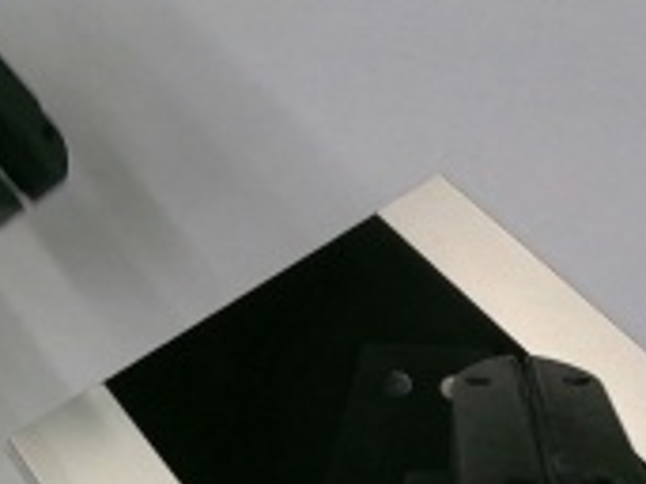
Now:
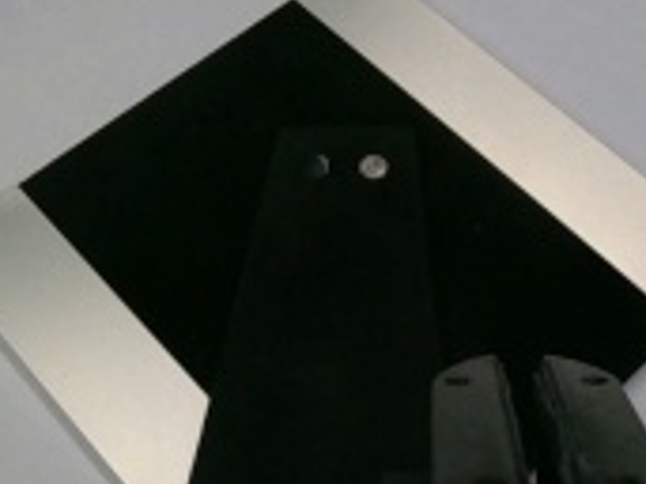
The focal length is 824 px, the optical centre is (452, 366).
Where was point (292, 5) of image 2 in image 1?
[375, 220]
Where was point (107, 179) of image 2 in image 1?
[192, 382]
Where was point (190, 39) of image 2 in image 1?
[277, 247]
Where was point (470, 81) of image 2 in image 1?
[543, 303]
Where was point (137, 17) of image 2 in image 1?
[227, 222]
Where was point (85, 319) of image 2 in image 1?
out of view
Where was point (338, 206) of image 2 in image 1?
[419, 426]
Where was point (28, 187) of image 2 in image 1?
[113, 385]
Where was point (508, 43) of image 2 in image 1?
[578, 268]
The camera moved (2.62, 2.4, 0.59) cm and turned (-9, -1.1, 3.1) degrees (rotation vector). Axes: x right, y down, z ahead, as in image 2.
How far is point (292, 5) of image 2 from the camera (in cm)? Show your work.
Match in image 1: (375, 220)
Lens distortion: small
Corrected for the turn = (375, 220) rotated by (9, 1.1, -3.1) degrees = (376, 86)
Disparity in x = 376 - 292 = 84 px
Pixels from centre = 376 - 452 = -76 px
Depth = (focal length * move right - pixels from centre * move ahead) / disparity = (824 * 2.62 - (-76) * 0.59) / 84 = (2158.88 - (-44.84)) / 84 = 2203.72 / 84 = 26.2 cm
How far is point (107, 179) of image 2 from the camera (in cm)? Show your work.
Match in image 1: (192, 382)
Lens distortion: small
Corrected for the turn = (192, 382) rotated by (9, 1.1, -3.1) degrees = (205, 266)
Disparity in x = 205 - 107 = 98 px
Pixels from centre = 205 - 452 = -247 px
Depth = (focal length * move right - pixels from centre * move ahead) / disparity = (824 * 2.62 - (-247) * 0.59) / 98 = (2158.88 - (-145.73)) / 98 = 2304.61 / 98 = 23.5 cm
